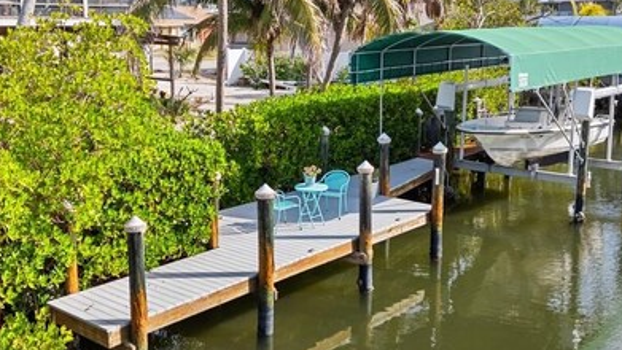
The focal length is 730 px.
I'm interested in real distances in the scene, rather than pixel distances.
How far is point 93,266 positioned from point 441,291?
572 centimetres

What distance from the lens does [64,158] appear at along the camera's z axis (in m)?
8.31

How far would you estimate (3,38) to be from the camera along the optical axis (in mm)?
9815

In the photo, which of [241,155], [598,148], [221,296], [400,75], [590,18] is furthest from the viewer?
[590,18]

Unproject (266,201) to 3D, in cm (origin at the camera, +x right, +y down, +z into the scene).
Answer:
(-58, 34, 942)

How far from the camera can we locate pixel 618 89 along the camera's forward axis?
17592 mm

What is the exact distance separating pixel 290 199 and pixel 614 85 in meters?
9.67

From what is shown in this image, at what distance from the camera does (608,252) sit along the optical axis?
1386cm

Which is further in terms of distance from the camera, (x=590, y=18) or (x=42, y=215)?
(x=590, y=18)

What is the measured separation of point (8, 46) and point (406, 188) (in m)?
8.26

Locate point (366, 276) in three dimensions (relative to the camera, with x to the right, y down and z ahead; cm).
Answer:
(88, 160, 1160)

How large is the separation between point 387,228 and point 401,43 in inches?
190

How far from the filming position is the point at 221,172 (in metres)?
10.7

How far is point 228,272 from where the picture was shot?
977 cm

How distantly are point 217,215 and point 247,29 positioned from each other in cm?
979

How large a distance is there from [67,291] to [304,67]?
92.5 feet

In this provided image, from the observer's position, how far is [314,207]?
41.1 ft

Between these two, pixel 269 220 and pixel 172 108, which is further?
pixel 172 108

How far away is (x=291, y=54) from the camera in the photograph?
1438 inches

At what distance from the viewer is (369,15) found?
19353 millimetres

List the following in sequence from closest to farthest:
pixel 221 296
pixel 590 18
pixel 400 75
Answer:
pixel 221 296
pixel 400 75
pixel 590 18

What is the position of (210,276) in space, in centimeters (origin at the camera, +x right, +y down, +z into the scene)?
(-132, 133, 965)
